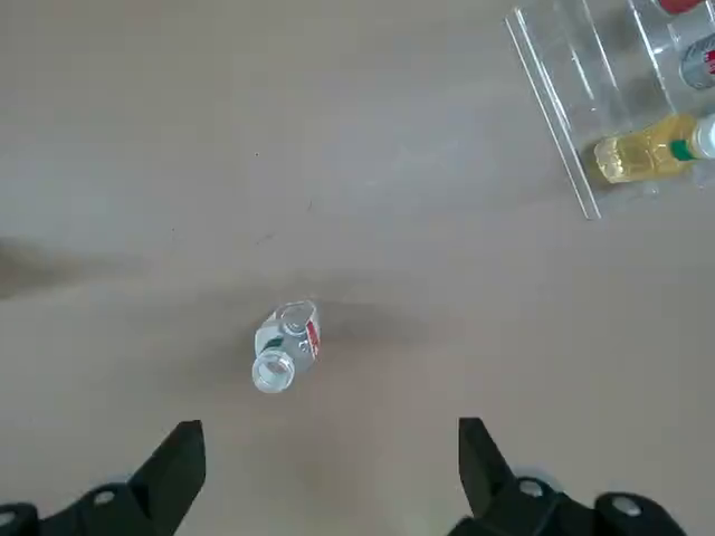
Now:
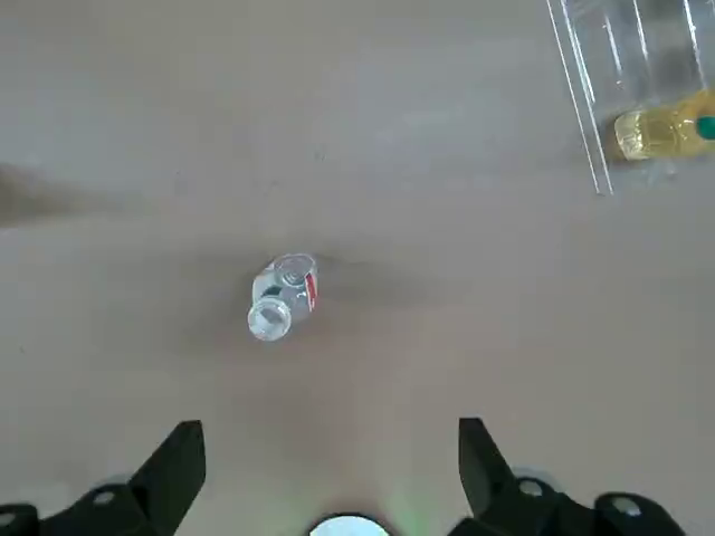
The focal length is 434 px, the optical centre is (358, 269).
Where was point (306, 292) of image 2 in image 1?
[308, 339]
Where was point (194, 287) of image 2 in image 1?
[197, 341]
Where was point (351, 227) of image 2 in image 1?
[347, 270]
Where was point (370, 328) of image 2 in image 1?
[374, 369]
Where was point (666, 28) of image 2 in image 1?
[630, 58]
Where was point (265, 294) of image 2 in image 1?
[267, 346]
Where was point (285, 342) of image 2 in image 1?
[290, 390]
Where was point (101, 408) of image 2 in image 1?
[109, 472]
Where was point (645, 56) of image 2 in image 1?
[614, 84]
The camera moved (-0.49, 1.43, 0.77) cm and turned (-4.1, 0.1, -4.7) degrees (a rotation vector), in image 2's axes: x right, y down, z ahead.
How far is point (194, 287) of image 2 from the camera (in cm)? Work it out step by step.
Same point in image 1: (197, 341)
Lens distortion: small
Corrected for the turn = (197, 341) rotated by (4.1, -0.1, 4.7) degrees = (193, 296)
Parallax in y = 296 - 287 = 9 px, too small to triangulate
Depth ≈ 61.1 cm
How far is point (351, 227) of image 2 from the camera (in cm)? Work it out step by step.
Same point in image 1: (347, 270)
Lens distortion: small
Corrected for the turn = (347, 270) rotated by (4.1, -0.1, 4.7) degrees = (347, 238)
Parallax in y = 238 - 227 = 11 px
Pixels from centre = 238 - 269 = -31 px
Depth = (focal length × move down - pixels from centre × move ahead) / parallax = (434 × 1.43 - (-31) × 0.77) / 11 = (620.62 - (-23.87)) / 11 = 644.49 / 11 = 58.6 cm
